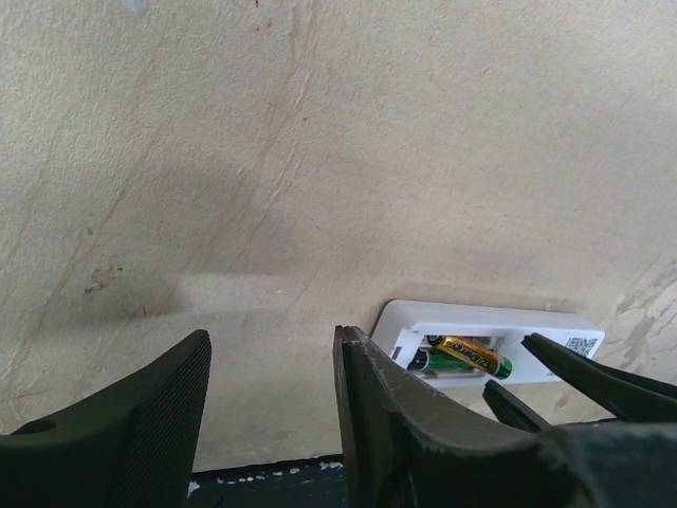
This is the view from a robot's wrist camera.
tool tip to the dark greenish battery at (431, 360), distance please
0.09 metres
